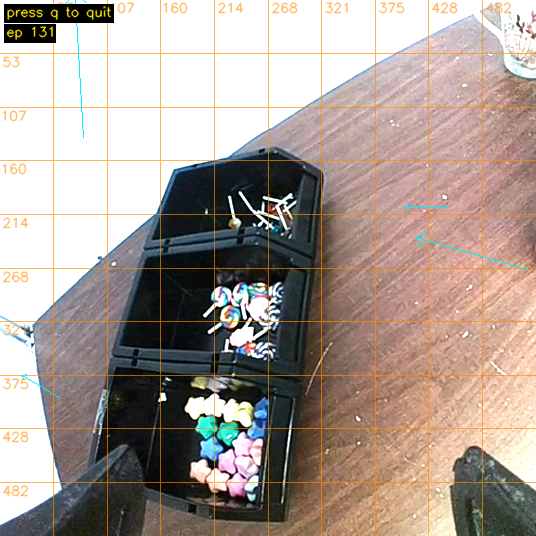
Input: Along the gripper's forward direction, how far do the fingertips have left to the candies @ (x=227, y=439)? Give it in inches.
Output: around 6.7 inches
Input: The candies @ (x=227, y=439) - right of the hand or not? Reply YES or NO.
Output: NO
